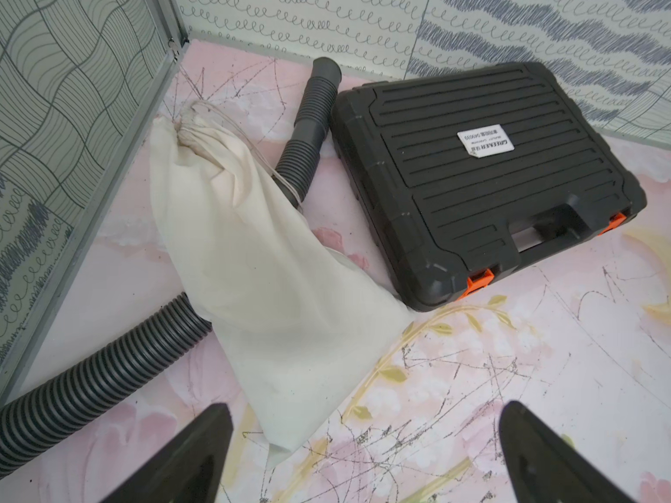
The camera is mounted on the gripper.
Need to align with the case: what's my horizontal and vertical correction? Measure in centimeters. Answer in JSON. Use signs: + is right and down.

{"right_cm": 12.7, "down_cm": -0.4}

Say how the jaws should travel, in their own frame, to arrive at the white label. Measure in centimeters. Answer in JSON. Count right and down and forward as positive.

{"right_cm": 15.6, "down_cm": -3.8, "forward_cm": 33.3}

How far left/right must the TCP travel to sit in line with the hose? Measure in centimeters. Answer in JSON. Positive means right.

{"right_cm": -22.6}

please estimate depth for the case
Measure in centimeters. Answer in JSON.

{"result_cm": 34.6}

The soil bag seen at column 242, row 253 is on the left or the right of the end effector? Answer in JSON.

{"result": "left"}

Would the gripper still be short of the hose after advancing 20 cm in the direction it points? Answer in JSON.

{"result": false}

